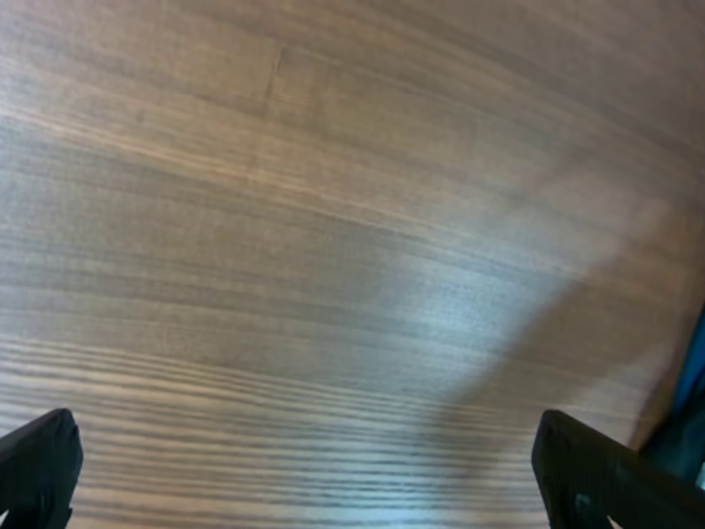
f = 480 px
<question>Let me know the depth of the spot at pixel (x=244, y=131).
1: 56cm 2: 31cm</question>
<answer>2</answer>
<question>Let me know the depth of the spot at pixel (x=197, y=348).
1: 31cm 2: 50cm 3: 82cm 4: 19cm</question>
<answer>1</answer>
<question>Let me know the depth of the spot at pixel (x=689, y=108).
1: 108cm 2: 50cm 3: 74cm</question>
<answer>2</answer>
<question>Let me know the depth of the spot at pixel (x=157, y=319).
1: 30cm 2: 52cm</question>
<answer>1</answer>
<question>Let me know the depth of the spot at pixel (x=434, y=247).
1: 69cm 2: 39cm</question>
<answer>2</answer>
